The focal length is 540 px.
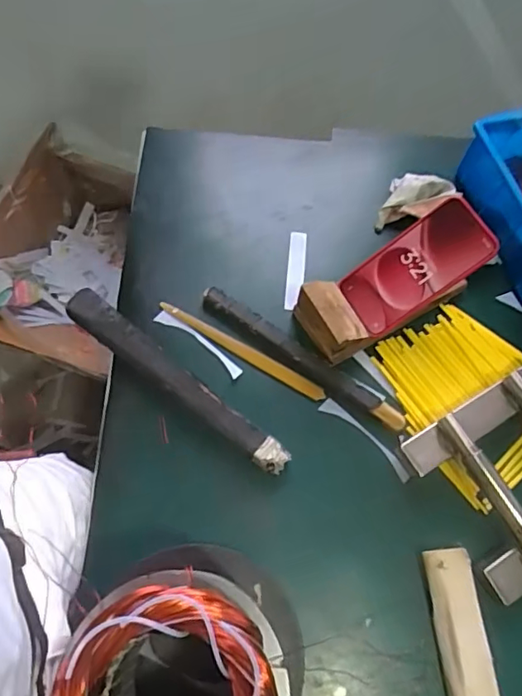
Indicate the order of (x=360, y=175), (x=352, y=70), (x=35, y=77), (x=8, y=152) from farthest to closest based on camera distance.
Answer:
(x=8, y=152) → (x=352, y=70) → (x=35, y=77) → (x=360, y=175)

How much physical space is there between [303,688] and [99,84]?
41.24 inches

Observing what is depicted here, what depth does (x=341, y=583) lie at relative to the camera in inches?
21.34

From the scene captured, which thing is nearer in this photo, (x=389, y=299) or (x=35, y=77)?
(x=389, y=299)

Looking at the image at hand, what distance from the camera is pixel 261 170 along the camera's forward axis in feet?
2.365

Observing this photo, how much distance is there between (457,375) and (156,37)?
82.8 centimetres

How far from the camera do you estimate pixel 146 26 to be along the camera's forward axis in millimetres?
959

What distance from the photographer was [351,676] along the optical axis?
502mm

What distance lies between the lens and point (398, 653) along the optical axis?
0.505 meters

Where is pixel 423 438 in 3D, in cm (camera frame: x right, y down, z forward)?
(17.0, 9.4, 56.4)

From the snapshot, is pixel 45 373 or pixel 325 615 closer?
pixel 325 615

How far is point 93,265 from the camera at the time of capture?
1.178 metres

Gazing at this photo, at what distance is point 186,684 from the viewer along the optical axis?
1.558 ft

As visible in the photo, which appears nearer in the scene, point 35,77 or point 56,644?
point 56,644

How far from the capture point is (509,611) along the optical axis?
0.523 metres

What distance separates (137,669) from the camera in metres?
0.455

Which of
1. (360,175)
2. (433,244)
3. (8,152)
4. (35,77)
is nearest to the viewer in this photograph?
(433,244)

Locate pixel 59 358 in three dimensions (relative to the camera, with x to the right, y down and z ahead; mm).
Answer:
(-354, 19, 955)

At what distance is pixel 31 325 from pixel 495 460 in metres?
0.829

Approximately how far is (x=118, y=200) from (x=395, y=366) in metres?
0.802

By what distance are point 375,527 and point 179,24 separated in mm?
897

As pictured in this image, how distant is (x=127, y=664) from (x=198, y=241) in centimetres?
45.4

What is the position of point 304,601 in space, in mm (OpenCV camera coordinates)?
(43, 250, 536)
